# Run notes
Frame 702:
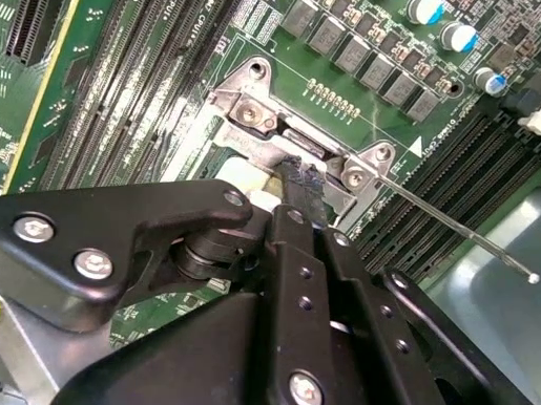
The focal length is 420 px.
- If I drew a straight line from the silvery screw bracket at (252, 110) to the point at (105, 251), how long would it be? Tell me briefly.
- It's about 0.084 metres.
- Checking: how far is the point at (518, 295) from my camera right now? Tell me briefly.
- That's 0.158 metres.
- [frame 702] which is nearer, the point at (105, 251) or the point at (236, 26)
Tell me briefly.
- The point at (105, 251).
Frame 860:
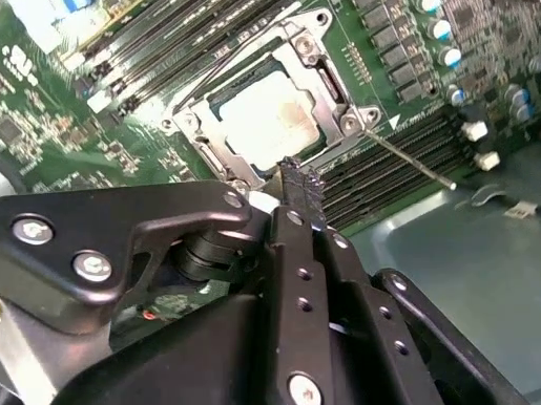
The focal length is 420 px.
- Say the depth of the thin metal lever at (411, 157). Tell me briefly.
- I'd estimate 0.233 metres.
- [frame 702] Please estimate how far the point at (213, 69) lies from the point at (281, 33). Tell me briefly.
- The distance is about 0.025 metres.
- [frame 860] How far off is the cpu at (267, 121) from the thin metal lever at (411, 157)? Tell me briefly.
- Best guess: 0.083 metres.
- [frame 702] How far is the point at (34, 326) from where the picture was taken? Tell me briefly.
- Approximately 0.065 metres.
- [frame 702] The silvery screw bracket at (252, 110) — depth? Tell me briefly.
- Estimated at 0.143 metres.
